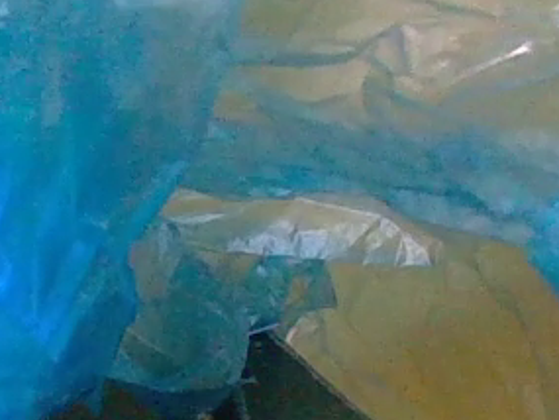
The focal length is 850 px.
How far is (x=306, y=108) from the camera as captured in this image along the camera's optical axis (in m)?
0.147

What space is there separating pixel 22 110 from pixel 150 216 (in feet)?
0.093

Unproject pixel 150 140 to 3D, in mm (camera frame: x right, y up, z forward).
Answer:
(-22, 12, 144)

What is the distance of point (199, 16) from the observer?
14.3 centimetres

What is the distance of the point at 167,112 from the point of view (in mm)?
144

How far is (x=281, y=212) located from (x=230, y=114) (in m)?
0.020

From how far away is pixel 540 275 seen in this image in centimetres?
16.6

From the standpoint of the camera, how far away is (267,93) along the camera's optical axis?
0.147 metres

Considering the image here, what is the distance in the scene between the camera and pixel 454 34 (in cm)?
15.1

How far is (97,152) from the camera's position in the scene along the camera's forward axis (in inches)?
5.65

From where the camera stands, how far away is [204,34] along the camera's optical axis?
0.144 metres

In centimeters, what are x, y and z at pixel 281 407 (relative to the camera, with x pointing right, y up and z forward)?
(0.0, -1.9, 8.6)

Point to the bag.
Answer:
(222,301)
